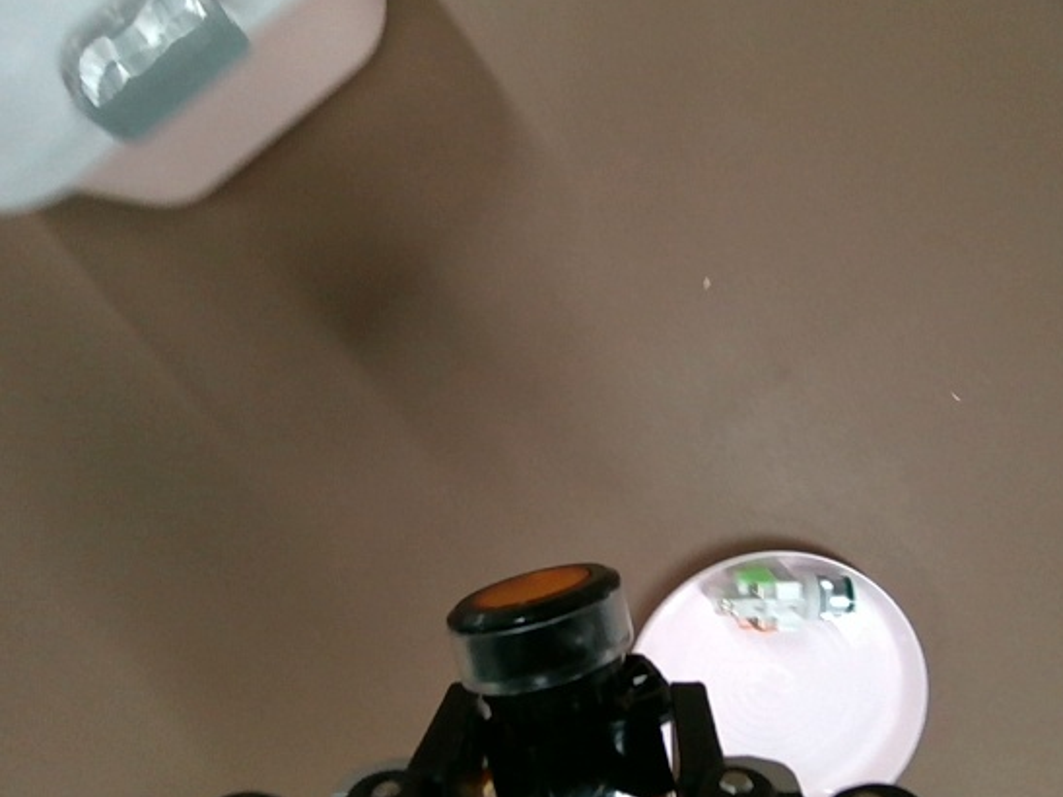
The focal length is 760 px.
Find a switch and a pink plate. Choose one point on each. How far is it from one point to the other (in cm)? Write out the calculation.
Switch: pixel (539, 628), depth ≈ 14.5 cm
Pink plate: pixel (856, 726), depth ≈ 47.1 cm
Gap across the image ≈ 21.4 cm
Depth gap = 47.1 − 14.5 = 32.6 cm
Distance = √(gap across the image² + depth gap²) = √(21.4² + 32.6²) = 39.0 cm
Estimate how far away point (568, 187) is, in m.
0.439
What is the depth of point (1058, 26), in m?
0.433
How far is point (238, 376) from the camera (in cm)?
44.8
